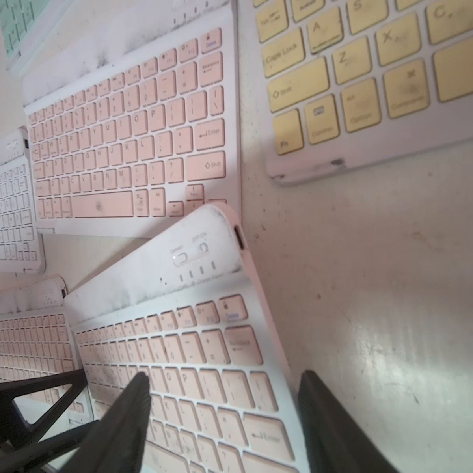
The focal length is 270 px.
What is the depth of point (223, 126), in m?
0.162
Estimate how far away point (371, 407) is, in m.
0.133
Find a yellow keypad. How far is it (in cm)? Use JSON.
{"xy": [399, 40], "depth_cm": 11.3}
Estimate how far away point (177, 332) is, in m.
0.155
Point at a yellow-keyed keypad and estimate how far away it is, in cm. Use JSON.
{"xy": [352, 61], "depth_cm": 12.3}
